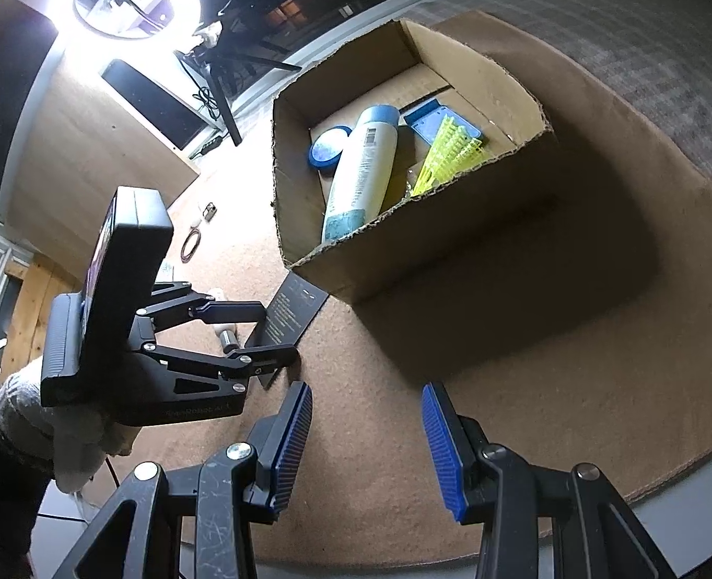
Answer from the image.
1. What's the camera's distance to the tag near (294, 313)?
24.9 centimetres
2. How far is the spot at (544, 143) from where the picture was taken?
11.9 centimetres
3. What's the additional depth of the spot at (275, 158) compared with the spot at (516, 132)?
6.0 centimetres
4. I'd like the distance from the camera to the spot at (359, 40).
26.7 centimetres
